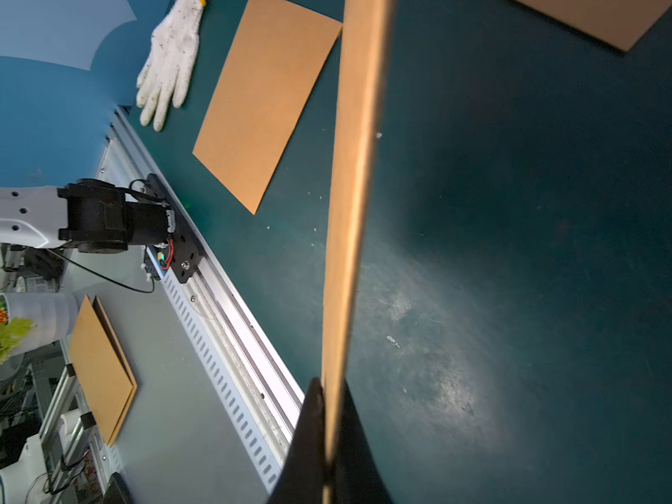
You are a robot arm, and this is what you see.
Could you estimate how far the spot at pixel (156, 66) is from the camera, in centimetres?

About 47.6 centimetres.

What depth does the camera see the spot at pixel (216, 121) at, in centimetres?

About 40.9 centimetres.

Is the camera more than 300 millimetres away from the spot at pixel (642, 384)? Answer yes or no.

No.

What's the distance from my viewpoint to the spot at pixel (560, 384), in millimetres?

About 222 millimetres.

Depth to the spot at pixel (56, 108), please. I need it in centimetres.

About 50.6 centimetres.

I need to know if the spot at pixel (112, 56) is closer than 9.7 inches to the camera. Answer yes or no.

No.

